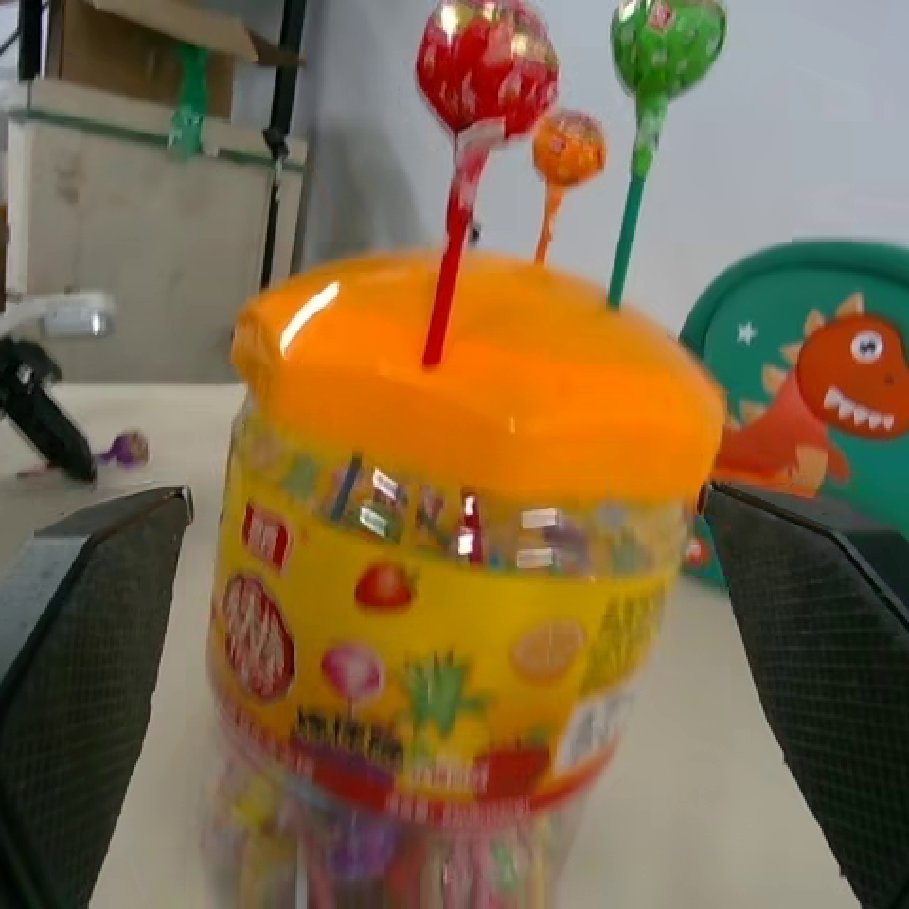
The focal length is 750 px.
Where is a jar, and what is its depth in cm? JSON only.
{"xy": [466, 567], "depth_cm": 16.5}
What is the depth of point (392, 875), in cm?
20.5
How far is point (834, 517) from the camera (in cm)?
7.8
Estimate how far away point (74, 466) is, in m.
0.502
